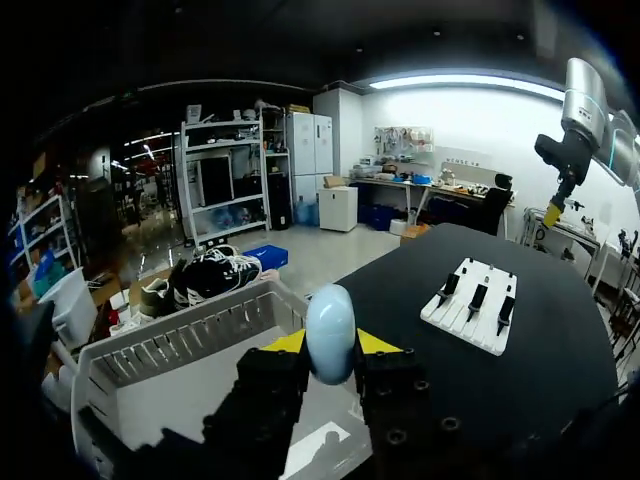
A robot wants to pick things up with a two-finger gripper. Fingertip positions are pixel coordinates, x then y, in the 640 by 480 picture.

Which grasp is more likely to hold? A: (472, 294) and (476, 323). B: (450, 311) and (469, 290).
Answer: A

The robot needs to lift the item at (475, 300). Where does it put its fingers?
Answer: [[464, 303], [484, 312]]

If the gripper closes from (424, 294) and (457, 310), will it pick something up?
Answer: Yes

